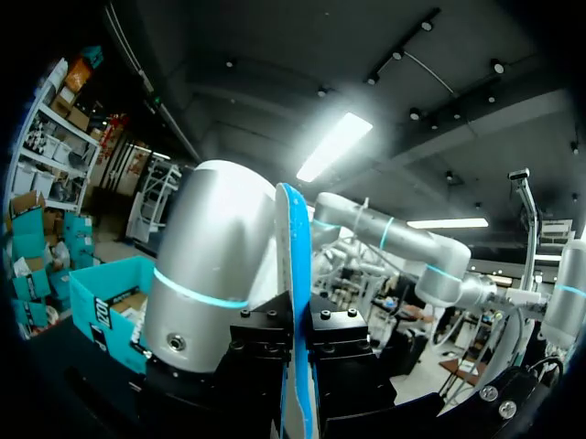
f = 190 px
<question>How far off is point (168,97) from whoever took this picture, in meters? A rough figure will do.</question>
<answer>Roughly 2.1 m</answer>
<question>How far off is point (401,158) from whoever took this picture, in meters? A rough figure will do.</question>
<answer>Roughly 2.3 m</answer>
<question>How far off is point (320,95) from whoever took this picture, in meters? A rough figure will do.</question>
<answer>Roughly 2.0 m</answer>
<question>How far off is point (465,212) from whoever took this picture, in meters? A rough figure will do.</question>
<answer>Roughly 2.8 m</answer>
<question>How far off is point (327,91) from whoever took this picture, in meters? A rough figure will do.</question>
<answer>Roughly 1.9 m</answer>
<question>How far off is point (232,154) from whoever took this picture, in meters? A rough figure will do.</question>
<answer>Roughly 4.3 m</answer>
<question>How far does point (168,97) sit from point (320,95), in meters? A rough figure will do.</question>
<answer>Roughly 2.5 m</answer>
